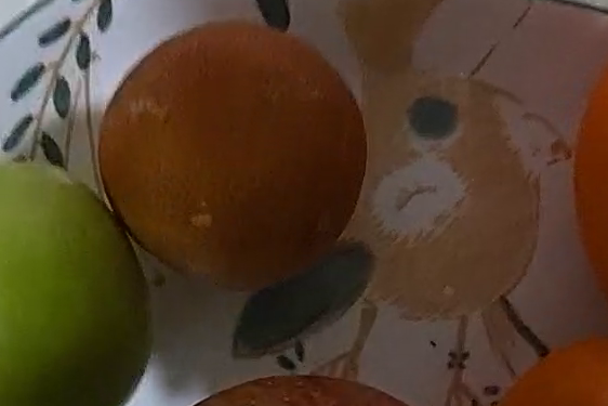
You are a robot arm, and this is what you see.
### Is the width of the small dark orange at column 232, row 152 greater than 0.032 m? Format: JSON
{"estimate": true}

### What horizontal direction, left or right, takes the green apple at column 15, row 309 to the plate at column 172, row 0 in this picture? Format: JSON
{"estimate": "right"}

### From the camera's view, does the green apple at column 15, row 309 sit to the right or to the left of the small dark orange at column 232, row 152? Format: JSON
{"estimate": "left"}

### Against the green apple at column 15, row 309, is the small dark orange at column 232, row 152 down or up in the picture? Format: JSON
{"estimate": "up"}

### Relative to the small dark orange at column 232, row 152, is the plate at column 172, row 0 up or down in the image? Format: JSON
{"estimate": "up"}

